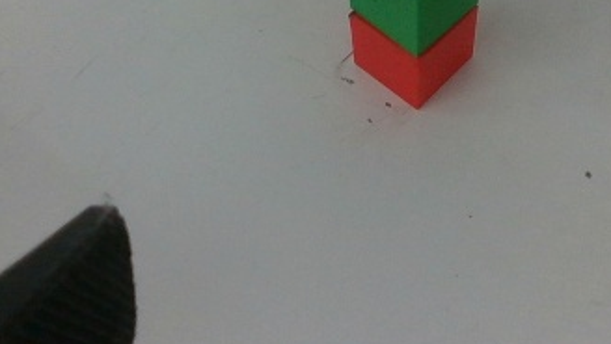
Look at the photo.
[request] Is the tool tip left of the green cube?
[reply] Yep
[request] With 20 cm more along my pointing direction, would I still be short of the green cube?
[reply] Yep
